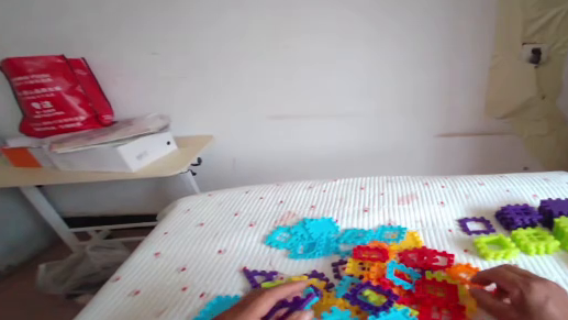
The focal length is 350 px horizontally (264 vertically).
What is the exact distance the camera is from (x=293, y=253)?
550mm

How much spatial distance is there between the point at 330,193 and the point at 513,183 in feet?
1.226

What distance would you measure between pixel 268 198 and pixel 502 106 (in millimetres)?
996

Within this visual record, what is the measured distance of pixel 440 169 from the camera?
4.337 feet

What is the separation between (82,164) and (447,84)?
4.257 feet

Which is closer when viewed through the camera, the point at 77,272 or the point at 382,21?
the point at 382,21

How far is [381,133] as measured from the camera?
1343mm

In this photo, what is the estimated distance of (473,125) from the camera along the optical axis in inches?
47.78

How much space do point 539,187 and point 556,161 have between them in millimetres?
812

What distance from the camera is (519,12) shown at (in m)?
0.970

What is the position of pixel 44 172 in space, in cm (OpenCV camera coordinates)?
(-82.4, 6.0, 145.5)

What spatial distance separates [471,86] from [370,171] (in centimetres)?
59.4

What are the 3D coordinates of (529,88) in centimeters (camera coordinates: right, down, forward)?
(86.8, -34.4, 107.9)

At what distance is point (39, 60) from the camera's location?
133.1 cm

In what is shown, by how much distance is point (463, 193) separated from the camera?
2.019 feet

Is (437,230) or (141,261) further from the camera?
(141,261)

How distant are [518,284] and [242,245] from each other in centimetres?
42.0

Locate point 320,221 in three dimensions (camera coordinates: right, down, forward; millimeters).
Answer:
(64, 140, 597)

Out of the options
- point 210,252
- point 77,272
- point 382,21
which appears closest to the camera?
point 210,252

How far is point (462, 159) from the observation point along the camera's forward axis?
4.227 feet

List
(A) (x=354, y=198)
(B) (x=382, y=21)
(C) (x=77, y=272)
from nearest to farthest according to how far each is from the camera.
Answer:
(A) (x=354, y=198)
(B) (x=382, y=21)
(C) (x=77, y=272)

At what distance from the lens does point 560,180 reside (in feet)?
1.929

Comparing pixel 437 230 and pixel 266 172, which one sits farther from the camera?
pixel 266 172
